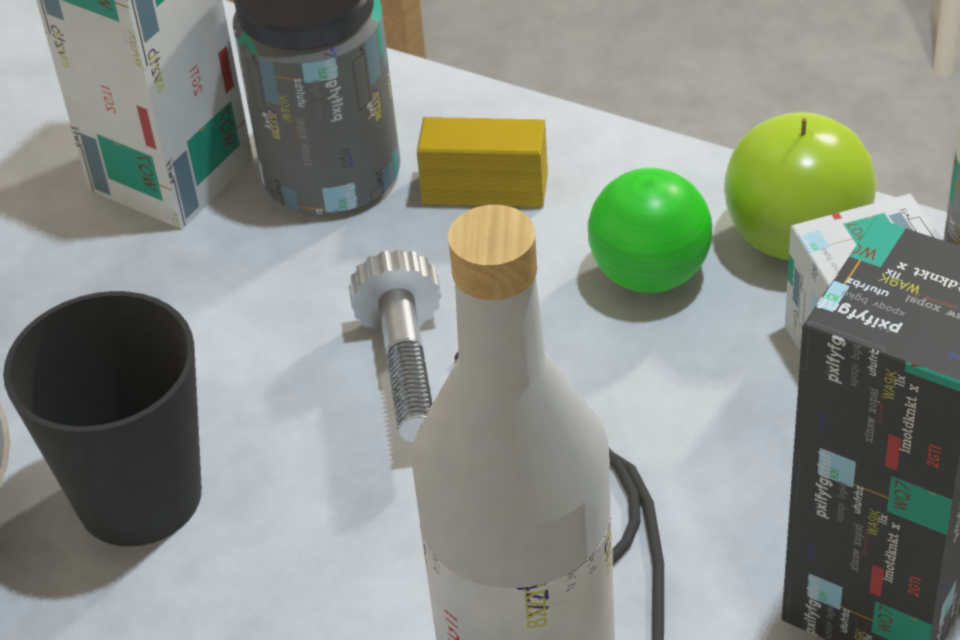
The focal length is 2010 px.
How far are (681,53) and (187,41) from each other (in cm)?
170.0

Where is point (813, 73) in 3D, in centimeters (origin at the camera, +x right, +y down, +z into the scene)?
(44.3, -32.8, 267.2)

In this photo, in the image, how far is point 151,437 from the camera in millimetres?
927

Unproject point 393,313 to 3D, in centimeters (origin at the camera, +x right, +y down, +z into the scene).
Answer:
(-4.5, -0.3, 104.3)

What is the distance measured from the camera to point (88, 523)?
0.984 meters

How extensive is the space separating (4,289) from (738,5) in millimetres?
1824

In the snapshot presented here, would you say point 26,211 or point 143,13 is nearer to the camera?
point 143,13

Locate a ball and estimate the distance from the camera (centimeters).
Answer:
(650, 230), 104.0 centimeters

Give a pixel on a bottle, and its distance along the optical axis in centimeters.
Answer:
(511, 461), 73.5 centimeters

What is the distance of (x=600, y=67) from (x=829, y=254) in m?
1.743

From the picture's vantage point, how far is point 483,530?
749 mm

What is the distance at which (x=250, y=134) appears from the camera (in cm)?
120.2

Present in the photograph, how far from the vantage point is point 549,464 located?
0.740 meters

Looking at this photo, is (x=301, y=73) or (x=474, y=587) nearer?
(x=474, y=587)

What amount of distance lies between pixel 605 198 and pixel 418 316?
0.118 metres

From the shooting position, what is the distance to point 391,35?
249.1 cm

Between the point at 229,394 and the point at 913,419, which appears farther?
the point at 229,394

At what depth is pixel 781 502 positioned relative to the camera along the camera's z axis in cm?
98.2

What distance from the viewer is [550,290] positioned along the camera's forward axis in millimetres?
1094
